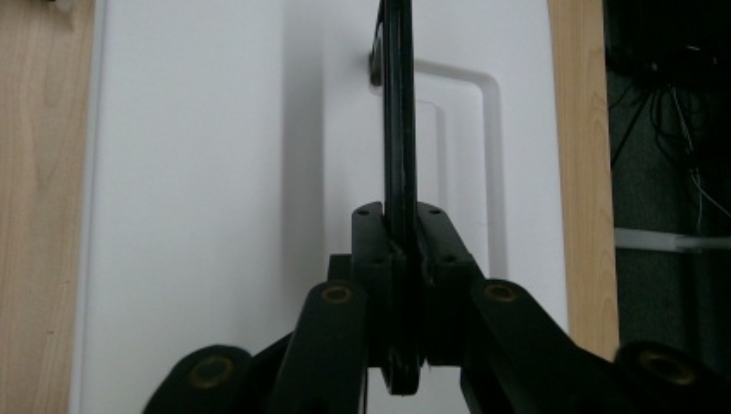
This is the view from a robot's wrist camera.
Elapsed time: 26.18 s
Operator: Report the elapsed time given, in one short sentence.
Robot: The elapsed time is 26.18 s.
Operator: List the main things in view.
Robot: Black gripper, dark bar-like object, white panel, wooden surface, cables
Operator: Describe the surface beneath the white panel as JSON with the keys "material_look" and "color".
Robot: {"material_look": "wood grain", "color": "light brown"}
Operator: i need the depth for the point located at 397,111
Answer in mm.
Robot: 102
Operator: Report the depth value at the spot at 702,42. Answer in mm.
Robot: 1214
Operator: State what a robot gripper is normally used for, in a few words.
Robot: Grasping and holding objects
